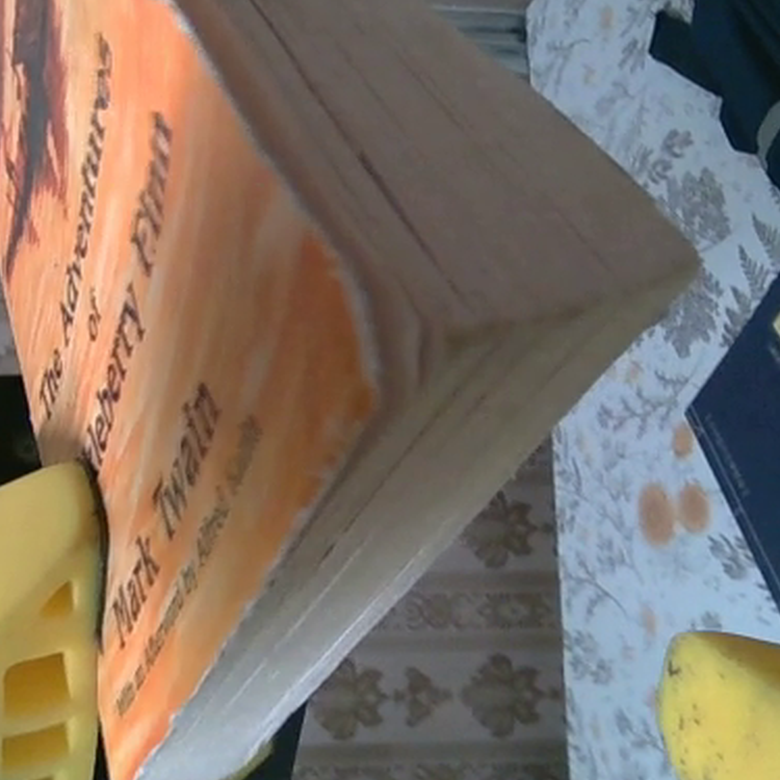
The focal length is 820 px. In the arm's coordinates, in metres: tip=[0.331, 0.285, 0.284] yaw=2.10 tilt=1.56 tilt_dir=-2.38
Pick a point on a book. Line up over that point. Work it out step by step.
Book: at (317, 263)
Going straight down, the gripper lands at: (280, 674)
Offset right in the image ~ 0.055 m
Offset up in the image ~ -0.002 m
Image right, in the arm's axes = (cos(yaw), sin(yaw)) = (cos(2.10), sin(2.10)) = (-0.505, 0.863)
Image up, in the arm's axes = (-sin(yaw), cos(yaw)) = (-0.863, -0.505)
Move = offset right * image right + offset up * image up = 0.055 * (-0.505, 0.863) + (-0.002) * (-0.863, -0.505) = (-0.026, 0.048) m
Target = tip + move = (0.331, 0.285) + (-0.026, 0.048) = (0.305, 0.333) m
Length of the move = sqrt((-0.026)**2 + 0.048**2) = 0.055 m
Lined up already (within 0.02 m)? 0.055 >= 0.02, so no
